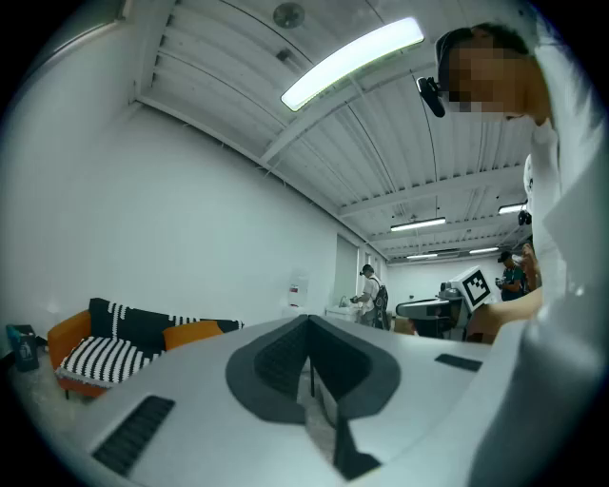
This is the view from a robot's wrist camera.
What's the depth to pixel [212, 332]? Measure in feet. Reply in plain English.
Answer:
Pixel [212, 332] sits about 3.5 feet away.
quick q: pixel [331, 222] farther from cam than pixel [243, 308]?
Answer:
Yes
Which has more distance from the camera: pixel [261, 263] or pixel [278, 190]? Reply in plain English.
Answer:
Pixel [278, 190], by depth.
